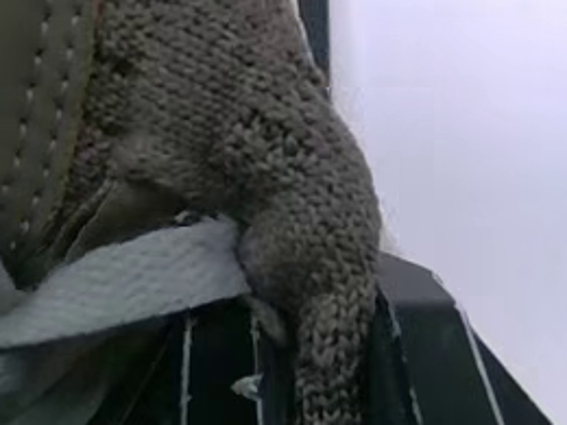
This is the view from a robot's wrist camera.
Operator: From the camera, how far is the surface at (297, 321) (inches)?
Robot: 3.1 in.
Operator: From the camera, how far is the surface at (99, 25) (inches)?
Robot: 3.2 in.
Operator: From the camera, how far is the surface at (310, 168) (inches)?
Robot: 3.1 in.
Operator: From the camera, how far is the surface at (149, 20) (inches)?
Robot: 3.2 in.
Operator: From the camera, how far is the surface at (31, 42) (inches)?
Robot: 3.1 in.
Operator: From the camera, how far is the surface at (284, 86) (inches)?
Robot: 3.2 in.
